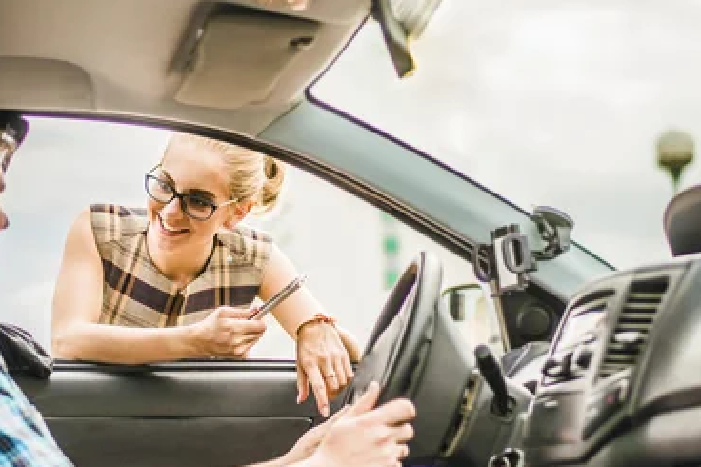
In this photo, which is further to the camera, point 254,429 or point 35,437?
point 254,429

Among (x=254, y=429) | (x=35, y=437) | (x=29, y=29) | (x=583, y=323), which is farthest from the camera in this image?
(x=254, y=429)

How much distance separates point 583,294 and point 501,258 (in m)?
0.63

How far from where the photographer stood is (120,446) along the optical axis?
2460mm

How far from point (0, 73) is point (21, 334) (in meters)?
0.56

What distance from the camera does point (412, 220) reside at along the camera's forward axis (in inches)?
101

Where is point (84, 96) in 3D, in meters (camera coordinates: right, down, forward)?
(-0.55, -0.28, 2.43)

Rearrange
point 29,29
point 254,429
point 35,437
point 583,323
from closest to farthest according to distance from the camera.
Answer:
point 35,437
point 583,323
point 29,29
point 254,429

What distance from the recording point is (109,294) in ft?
8.89

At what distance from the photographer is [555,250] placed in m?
2.47

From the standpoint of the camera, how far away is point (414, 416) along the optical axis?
1680 millimetres

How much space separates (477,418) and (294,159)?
0.90 m

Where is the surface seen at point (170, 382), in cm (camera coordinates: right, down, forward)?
(-39, 32, 252)

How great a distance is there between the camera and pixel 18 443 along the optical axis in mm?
1335

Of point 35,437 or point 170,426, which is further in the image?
point 170,426

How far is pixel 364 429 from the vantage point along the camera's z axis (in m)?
1.56

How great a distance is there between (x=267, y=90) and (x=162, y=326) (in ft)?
2.19

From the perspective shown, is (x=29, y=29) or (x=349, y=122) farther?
(x=349, y=122)

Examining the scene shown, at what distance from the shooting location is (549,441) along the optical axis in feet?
5.76

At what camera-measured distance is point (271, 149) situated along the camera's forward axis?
2568mm

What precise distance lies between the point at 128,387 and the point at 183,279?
13.8 inches

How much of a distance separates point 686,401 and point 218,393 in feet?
4.40

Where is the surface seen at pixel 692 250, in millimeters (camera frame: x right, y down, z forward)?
(524, 26, 1791)
